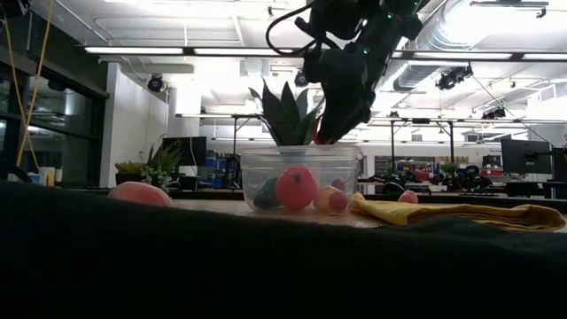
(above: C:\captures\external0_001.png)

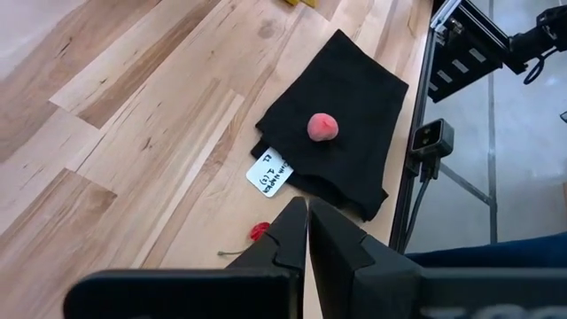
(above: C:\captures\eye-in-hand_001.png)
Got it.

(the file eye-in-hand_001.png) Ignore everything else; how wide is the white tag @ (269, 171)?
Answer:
0.041 m.
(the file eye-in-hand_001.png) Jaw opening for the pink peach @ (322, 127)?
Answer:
0.035 m.
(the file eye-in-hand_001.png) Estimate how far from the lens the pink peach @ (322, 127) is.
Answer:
0.317 m.
